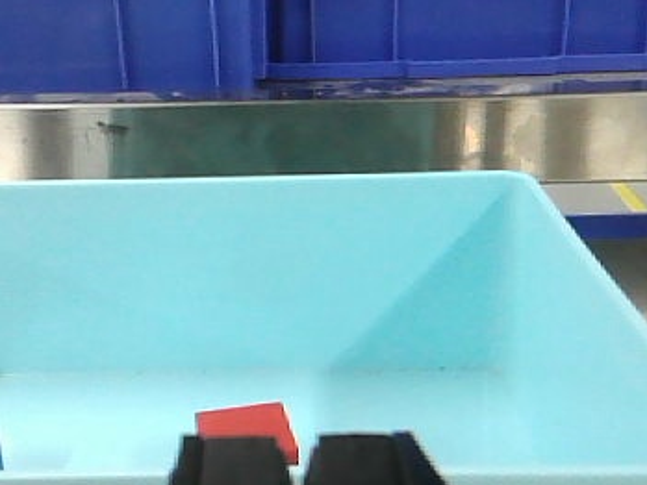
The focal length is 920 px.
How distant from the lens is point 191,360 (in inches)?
16.59

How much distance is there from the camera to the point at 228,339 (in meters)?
0.417

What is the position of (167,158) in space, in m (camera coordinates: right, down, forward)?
(-0.096, -0.052, 0.564)

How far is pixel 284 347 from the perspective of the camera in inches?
16.47

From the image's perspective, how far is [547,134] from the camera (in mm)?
577

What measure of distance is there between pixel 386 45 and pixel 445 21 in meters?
0.048

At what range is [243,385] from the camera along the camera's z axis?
411 mm

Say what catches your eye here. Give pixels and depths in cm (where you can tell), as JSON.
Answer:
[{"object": "brushed steel rail", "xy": [260, 136], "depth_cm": 56.1}, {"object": "red cube", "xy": [247, 428]}]

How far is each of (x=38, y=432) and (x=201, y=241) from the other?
0.343 feet

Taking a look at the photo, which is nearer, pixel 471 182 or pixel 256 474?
pixel 256 474

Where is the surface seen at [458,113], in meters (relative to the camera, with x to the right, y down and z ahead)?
(0.083, -0.079, 0.567)

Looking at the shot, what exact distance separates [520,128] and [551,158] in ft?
0.092

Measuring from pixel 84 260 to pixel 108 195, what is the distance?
33 millimetres

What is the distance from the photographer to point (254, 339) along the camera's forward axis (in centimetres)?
41.7

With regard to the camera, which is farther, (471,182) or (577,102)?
(577,102)

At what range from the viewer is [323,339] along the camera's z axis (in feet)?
1.367

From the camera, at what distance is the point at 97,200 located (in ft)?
1.282
